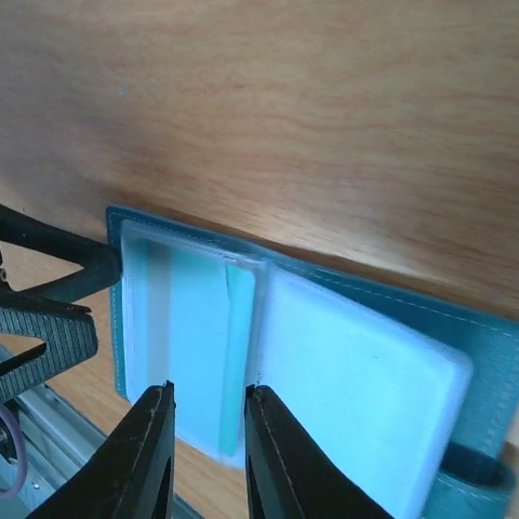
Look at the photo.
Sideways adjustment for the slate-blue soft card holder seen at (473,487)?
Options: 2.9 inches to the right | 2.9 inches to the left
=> 2.9 inches to the right
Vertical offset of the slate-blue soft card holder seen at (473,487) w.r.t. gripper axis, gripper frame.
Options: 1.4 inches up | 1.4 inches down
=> 1.4 inches down
